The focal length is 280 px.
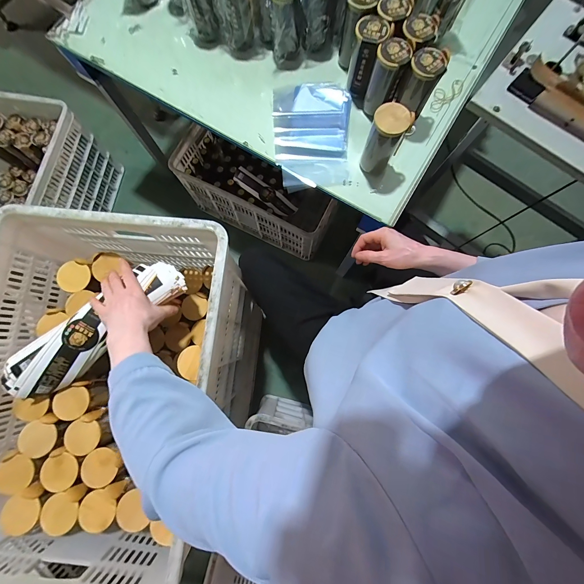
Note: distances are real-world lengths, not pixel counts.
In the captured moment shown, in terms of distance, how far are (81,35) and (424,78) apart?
830 millimetres

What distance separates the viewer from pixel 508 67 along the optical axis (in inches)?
19.81

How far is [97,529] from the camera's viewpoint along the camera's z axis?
486 mm

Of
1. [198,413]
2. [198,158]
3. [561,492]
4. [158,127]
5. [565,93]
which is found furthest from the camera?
[158,127]

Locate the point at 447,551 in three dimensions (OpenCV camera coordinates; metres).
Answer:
(0.074, 0.123, 0.131)

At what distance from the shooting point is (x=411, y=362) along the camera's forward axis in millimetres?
248

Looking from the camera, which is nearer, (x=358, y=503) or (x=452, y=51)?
(x=358, y=503)

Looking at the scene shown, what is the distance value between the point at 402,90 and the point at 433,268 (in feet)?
1.459

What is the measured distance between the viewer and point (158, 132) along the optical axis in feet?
4.258

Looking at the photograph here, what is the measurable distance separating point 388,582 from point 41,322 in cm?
69.2

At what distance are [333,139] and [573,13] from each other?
50.7 centimetres

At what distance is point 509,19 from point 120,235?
1154mm

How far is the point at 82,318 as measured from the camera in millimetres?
518

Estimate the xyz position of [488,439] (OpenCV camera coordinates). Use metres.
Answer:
(0.117, 0.088, 0.164)

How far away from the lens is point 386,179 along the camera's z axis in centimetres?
63.5

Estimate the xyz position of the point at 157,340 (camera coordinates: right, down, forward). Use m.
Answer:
(-0.334, 0.120, 0.684)

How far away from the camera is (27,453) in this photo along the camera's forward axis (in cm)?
51.3

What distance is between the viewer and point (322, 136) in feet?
2.104

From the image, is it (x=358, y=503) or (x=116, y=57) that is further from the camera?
(x=116, y=57)

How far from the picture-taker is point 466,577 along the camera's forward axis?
0.124m

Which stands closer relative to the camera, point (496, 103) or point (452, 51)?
point (496, 103)

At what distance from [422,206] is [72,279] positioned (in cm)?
149.9

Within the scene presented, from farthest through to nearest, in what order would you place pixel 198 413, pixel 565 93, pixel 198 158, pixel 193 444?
1. pixel 198 158
2. pixel 565 93
3. pixel 198 413
4. pixel 193 444
